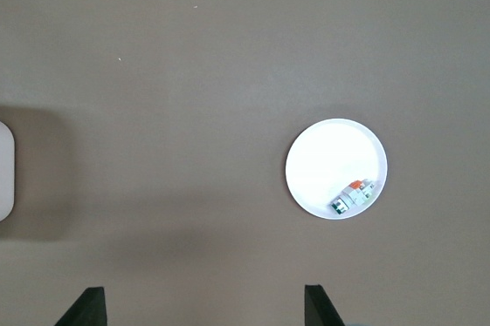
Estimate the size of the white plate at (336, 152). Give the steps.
True span ≈ 18.4 cm
Opposite edges: (336, 118), (336, 219)
Span in the image = 219 − 118 = 101 px
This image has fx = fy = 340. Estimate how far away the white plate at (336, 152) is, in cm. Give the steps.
Distance from the camera = focal length × true span ÷ span in the image = 340 × 18.4 ÷ 101 = 61.9 cm
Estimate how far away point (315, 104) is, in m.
0.620
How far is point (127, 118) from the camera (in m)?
0.627
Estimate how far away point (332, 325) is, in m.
0.115
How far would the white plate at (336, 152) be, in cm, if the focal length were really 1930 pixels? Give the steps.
Distance from the camera = focal length × true span ÷ span in the image = 1930 × 18.4 ÷ 101 = 351.6 cm
